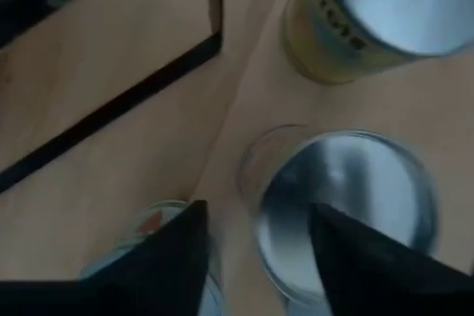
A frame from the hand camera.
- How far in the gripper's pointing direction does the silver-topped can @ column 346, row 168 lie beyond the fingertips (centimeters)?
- 1.2 cm ahead.
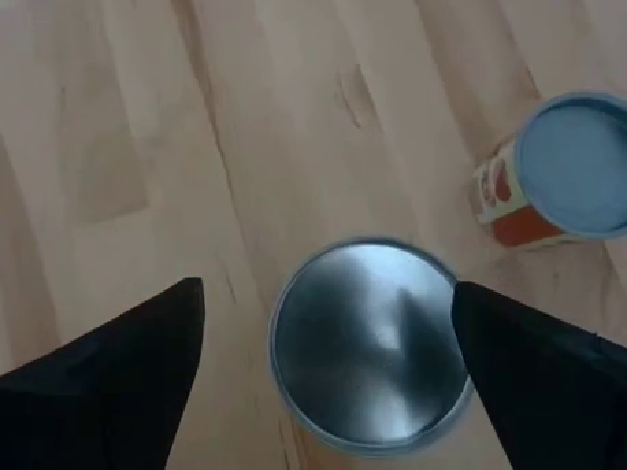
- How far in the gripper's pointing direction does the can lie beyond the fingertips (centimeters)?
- 9.2 cm ahead.
